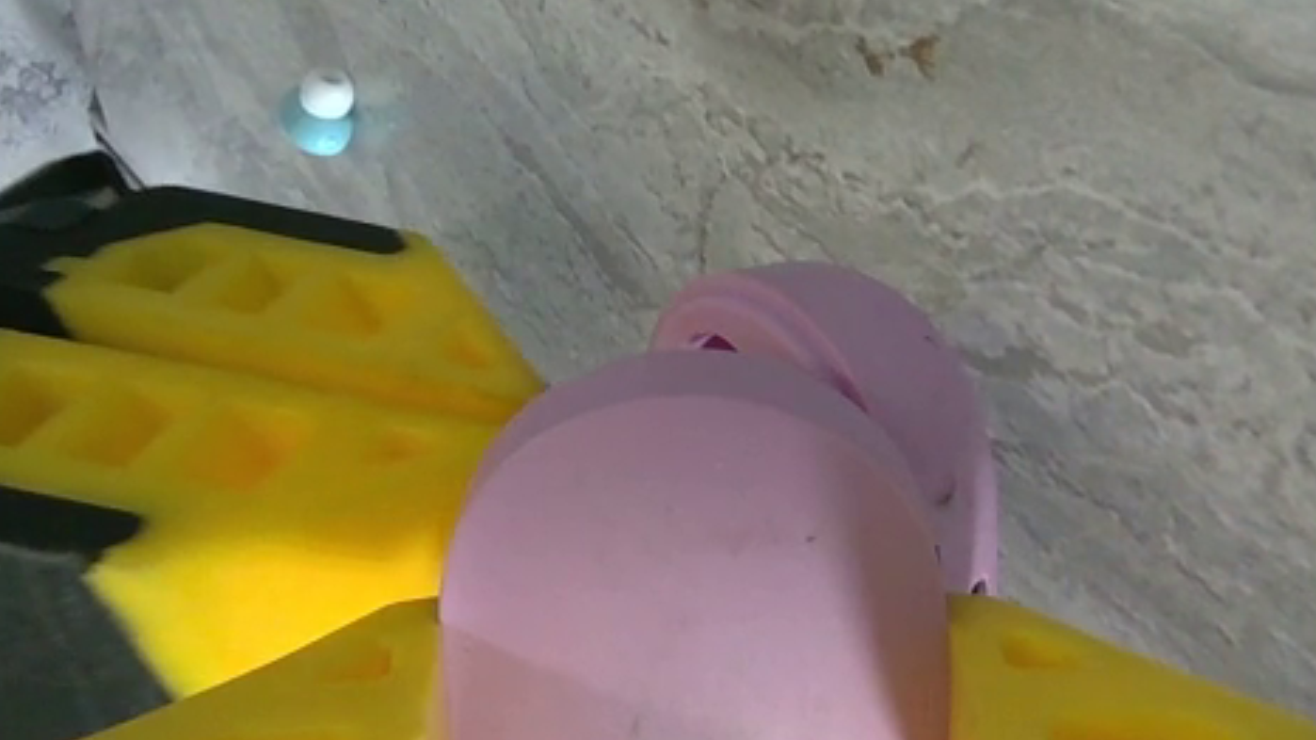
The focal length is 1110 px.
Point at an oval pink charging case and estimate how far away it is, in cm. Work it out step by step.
Position in the image: (696, 642)
Opposite edges: (444, 636), (944, 636)
Size in the image = 944 - 444 = 500 px
True size ≈ 3.8 cm
Distance from the camera = focal length × true size / size in the image = 1110 × 3.8 / 500 = 8.4 cm
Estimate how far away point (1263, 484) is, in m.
0.100
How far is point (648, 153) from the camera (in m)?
0.167
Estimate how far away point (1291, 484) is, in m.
0.097
